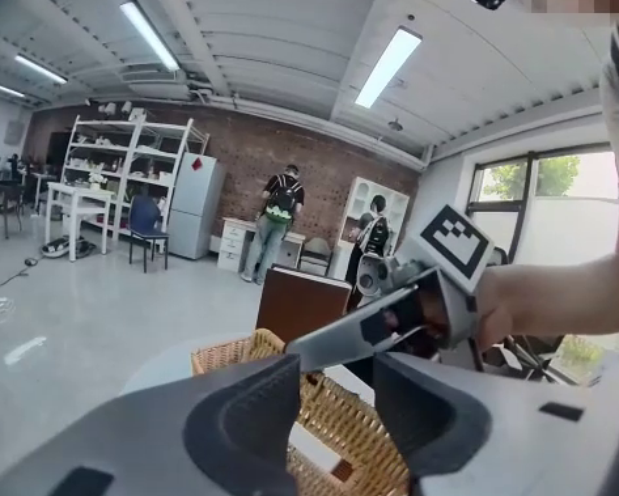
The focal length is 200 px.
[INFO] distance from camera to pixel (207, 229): 3.1 meters
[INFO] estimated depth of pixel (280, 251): 3.2 meters
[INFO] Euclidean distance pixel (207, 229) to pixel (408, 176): 3.7 meters
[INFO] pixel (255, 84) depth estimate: 2.7 meters
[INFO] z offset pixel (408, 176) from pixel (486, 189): 1.2 meters
